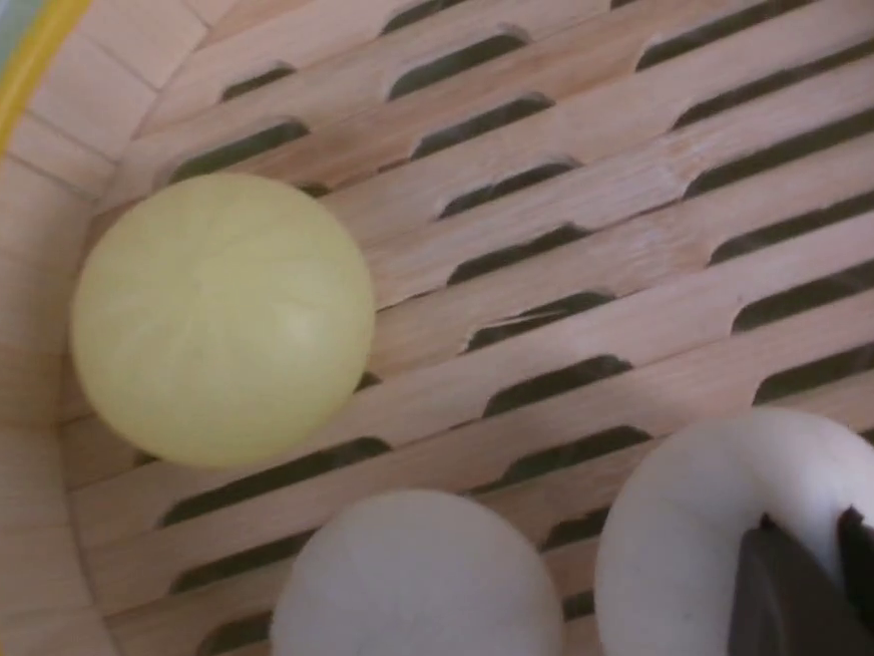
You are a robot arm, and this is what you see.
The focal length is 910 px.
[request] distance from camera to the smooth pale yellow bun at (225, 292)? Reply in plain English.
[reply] I'd estimate 17.0 cm.
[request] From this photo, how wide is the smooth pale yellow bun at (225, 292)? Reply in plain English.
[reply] About 6.0 cm.
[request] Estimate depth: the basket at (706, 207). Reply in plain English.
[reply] The depth is 18.9 cm.
